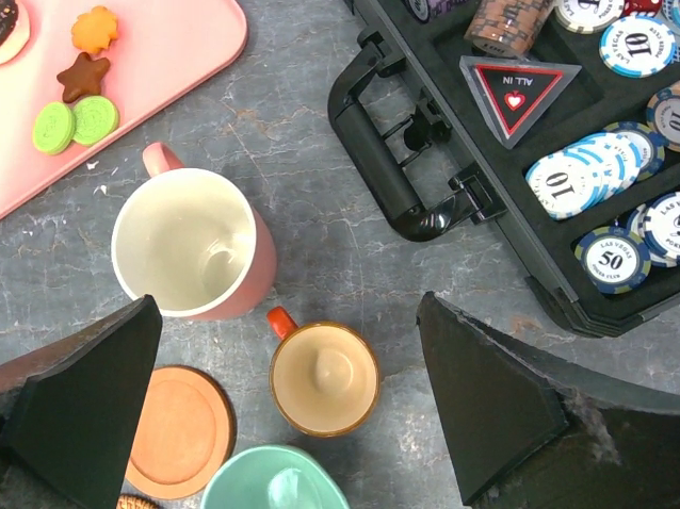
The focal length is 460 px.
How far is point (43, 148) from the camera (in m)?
0.379
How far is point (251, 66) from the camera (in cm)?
37.7
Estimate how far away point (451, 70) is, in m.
0.302
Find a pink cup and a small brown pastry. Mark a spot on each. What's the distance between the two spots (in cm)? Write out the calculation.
Pink cup: at (193, 250), depth ≈ 32.9 cm
Small brown pastry: at (80, 78), depth ≈ 38.6 cm
Gap in the image plane ≈ 18.2 cm
Depth gap = 38.6 - 32.9 = 5.7 cm
Distance = √(gap in the image plane² + depth gap²) = √(18.2² + 5.7²) = 19.1 cm
